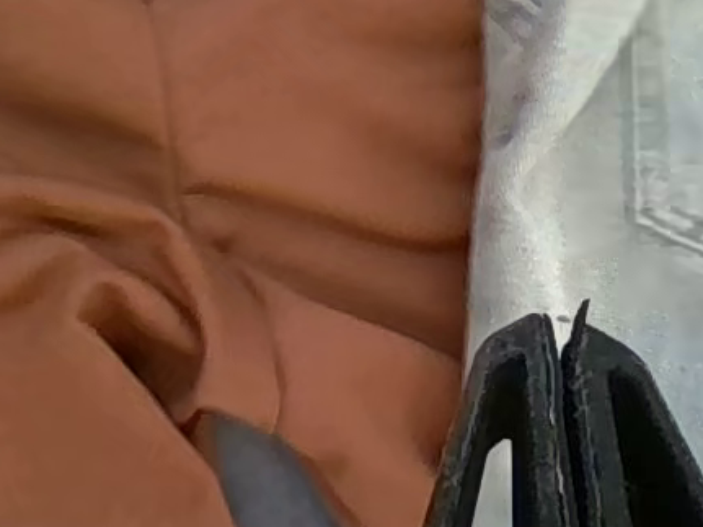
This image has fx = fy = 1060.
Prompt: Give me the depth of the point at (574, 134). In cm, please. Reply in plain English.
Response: Around 34.2cm.

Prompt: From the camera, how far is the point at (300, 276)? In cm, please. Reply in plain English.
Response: It's 32.3cm away.

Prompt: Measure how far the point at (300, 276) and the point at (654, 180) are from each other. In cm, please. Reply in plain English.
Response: My estimate is 11.8cm.

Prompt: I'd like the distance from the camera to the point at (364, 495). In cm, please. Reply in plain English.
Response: 30.5cm.

